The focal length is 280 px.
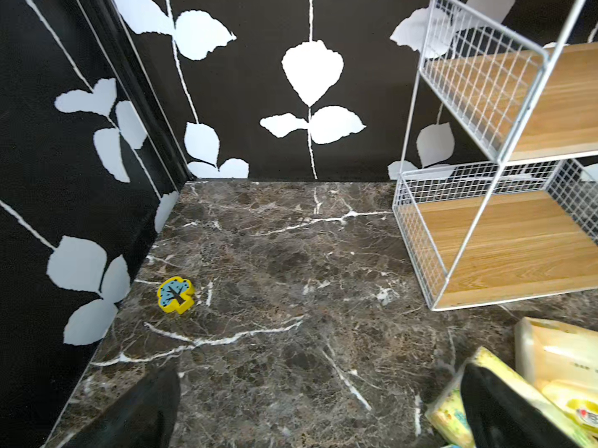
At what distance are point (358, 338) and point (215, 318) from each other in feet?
0.672

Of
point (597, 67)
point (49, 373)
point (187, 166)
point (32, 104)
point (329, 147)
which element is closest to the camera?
point (597, 67)

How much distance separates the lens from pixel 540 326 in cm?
31.0

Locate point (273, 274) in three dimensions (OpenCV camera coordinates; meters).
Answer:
(-0.039, 0.075, 0.457)

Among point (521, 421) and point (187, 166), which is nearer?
point (521, 421)

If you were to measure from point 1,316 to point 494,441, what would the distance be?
0.466 m

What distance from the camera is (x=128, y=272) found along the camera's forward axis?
51.8cm

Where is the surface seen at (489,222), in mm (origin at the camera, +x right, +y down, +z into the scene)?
(328, -3, 458)

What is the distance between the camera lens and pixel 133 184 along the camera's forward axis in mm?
528

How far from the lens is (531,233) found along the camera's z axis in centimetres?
43.2

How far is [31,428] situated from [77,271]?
0.175 m

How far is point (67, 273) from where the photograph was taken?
414 mm

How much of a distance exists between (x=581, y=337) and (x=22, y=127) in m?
0.678

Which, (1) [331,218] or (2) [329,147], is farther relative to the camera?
(2) [329,147]

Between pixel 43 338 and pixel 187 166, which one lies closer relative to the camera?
pixel 43 338

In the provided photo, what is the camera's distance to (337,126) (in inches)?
20.98

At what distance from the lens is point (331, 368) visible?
1.175 ft

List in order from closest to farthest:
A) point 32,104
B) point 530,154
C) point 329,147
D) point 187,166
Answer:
point 530,154
point 32,104
point 329,147
point 187,166

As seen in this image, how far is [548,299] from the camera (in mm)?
375

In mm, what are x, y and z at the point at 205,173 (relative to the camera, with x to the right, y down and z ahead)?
(-206, -106, 654)

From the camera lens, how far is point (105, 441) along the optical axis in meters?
0.071

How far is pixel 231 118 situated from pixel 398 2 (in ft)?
1.087

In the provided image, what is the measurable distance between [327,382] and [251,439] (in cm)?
10.0
